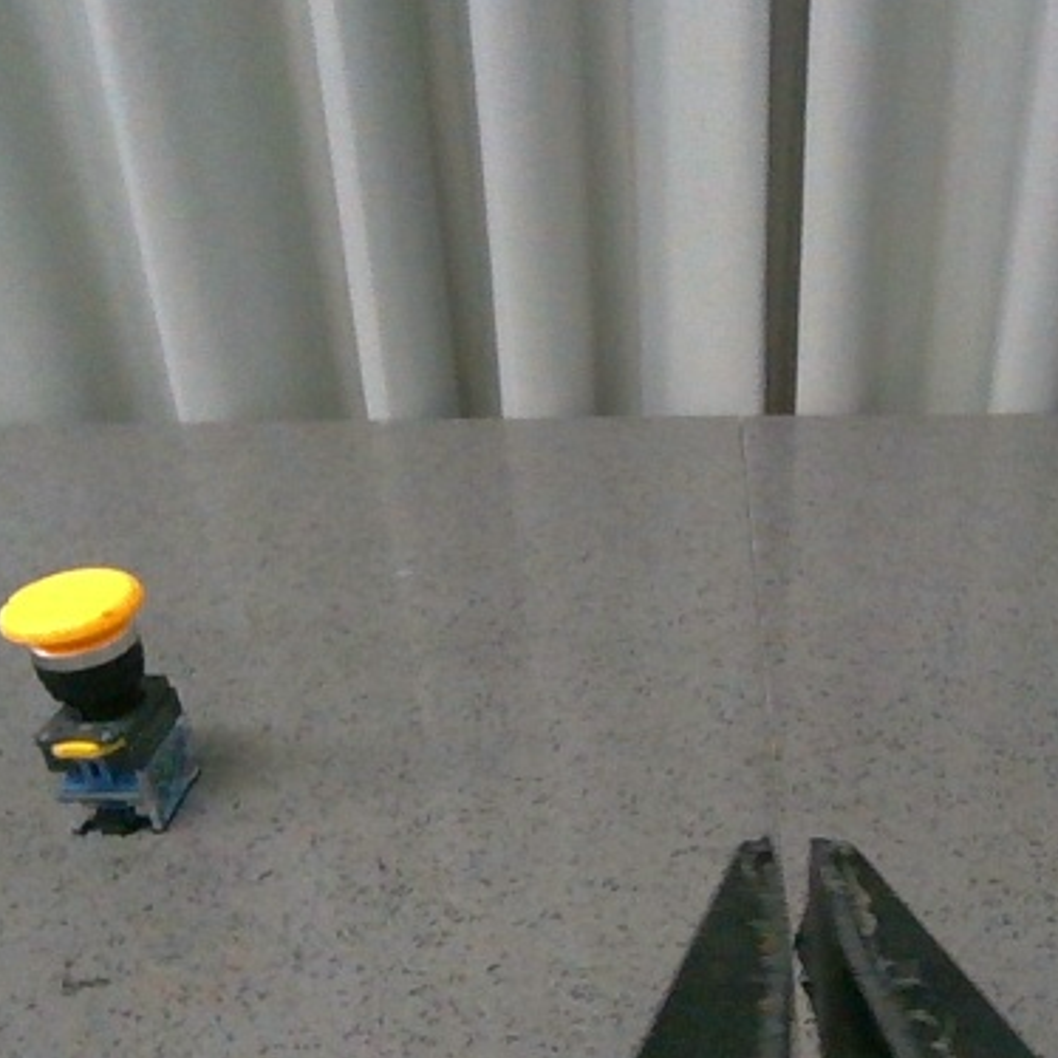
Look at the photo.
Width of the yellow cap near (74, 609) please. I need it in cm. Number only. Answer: 3.7
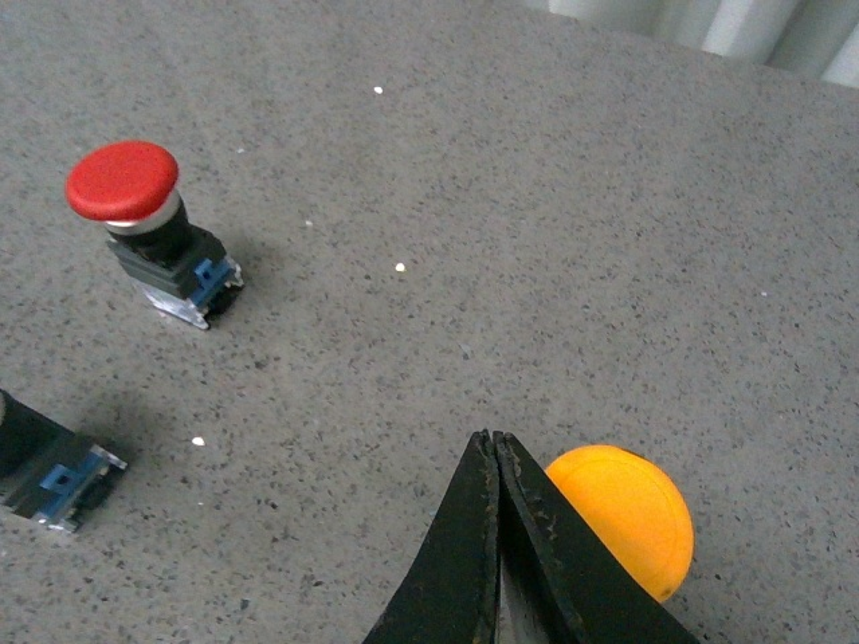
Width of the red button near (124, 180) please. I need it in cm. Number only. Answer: 3.7
